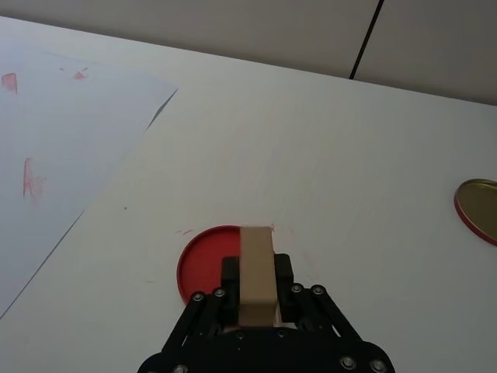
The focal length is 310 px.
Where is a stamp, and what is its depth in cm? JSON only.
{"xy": [256, 273], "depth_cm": 15.5}
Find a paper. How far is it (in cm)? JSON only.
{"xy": [54, 140], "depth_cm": 25.5}
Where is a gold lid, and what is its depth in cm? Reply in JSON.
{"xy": [477, 208], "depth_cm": 24.2}
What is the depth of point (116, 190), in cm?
23.3
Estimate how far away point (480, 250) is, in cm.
22.4
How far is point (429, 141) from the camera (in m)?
0.295
